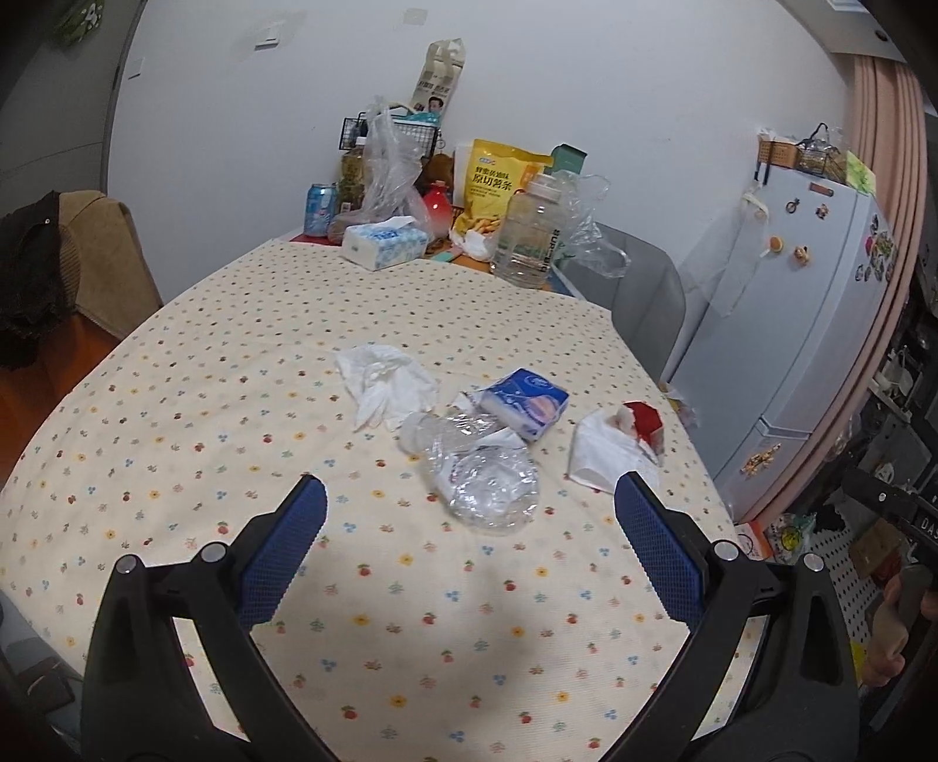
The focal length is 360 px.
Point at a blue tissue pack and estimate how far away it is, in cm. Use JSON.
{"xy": [522, 400], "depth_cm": 28.0}
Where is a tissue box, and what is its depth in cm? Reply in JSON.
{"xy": [392, 242], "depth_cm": 56.3}
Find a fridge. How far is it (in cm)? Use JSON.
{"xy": [760, 374], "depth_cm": 91.5}
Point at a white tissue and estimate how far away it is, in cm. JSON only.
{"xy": [388, 384], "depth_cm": 28.9}
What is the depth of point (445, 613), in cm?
17.1
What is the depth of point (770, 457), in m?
0.943
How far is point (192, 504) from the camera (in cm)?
16.9
